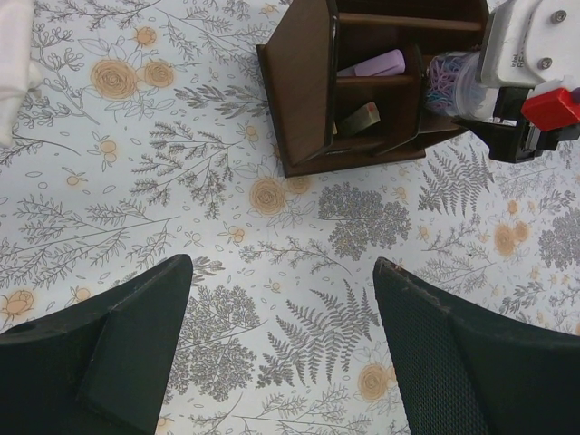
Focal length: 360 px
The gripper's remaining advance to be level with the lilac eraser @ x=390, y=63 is 24.0 centimeters.
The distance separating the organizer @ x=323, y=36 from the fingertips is 20.8 centimeters.
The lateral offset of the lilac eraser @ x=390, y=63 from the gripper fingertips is 9.9 centimeters right.
